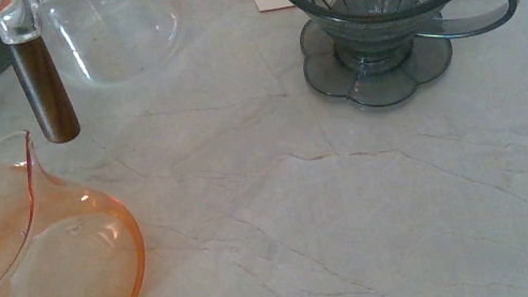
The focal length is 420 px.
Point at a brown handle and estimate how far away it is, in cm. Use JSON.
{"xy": [35, 68], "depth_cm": 23.1}
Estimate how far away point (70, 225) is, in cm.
27.2
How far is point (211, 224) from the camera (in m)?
0.253
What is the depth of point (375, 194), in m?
0.240
